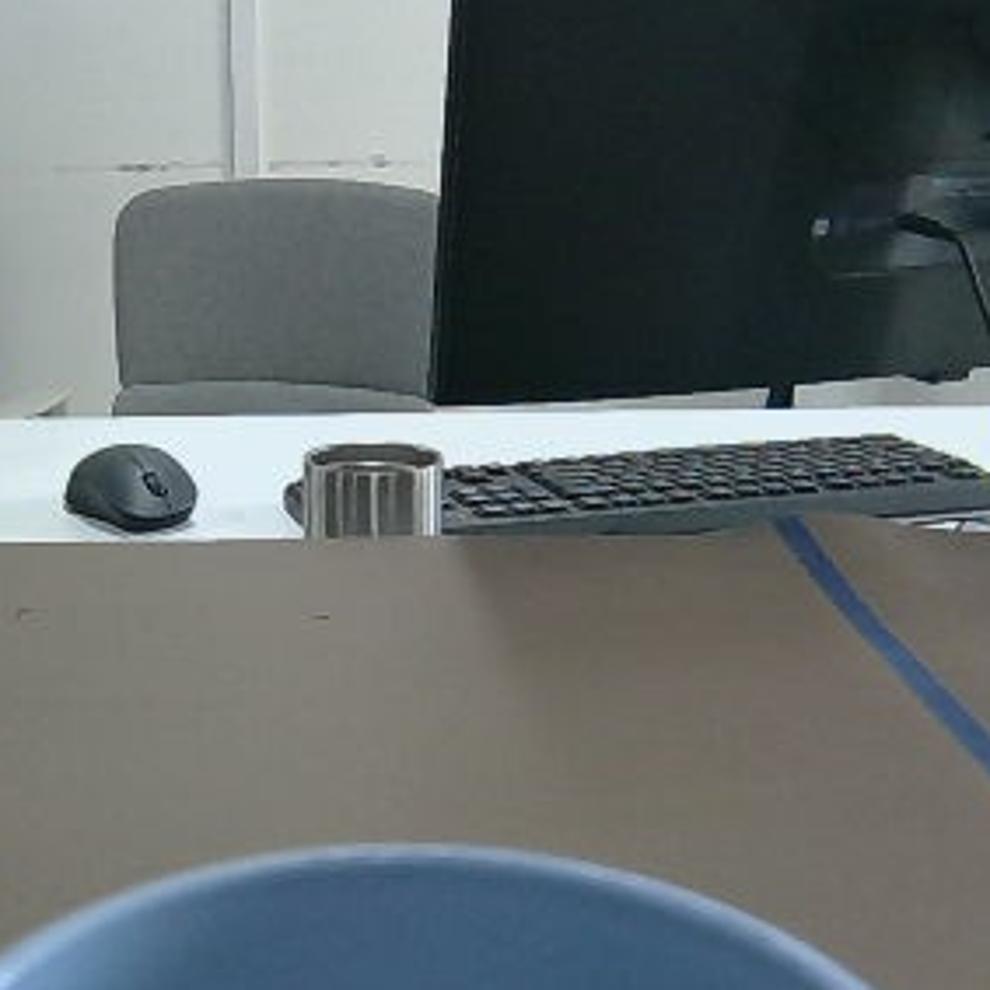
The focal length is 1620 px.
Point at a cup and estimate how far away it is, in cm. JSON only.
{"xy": [358, 484], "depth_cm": 64.7}
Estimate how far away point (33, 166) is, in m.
2.411
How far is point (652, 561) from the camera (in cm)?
58.7
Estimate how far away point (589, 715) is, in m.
0.453
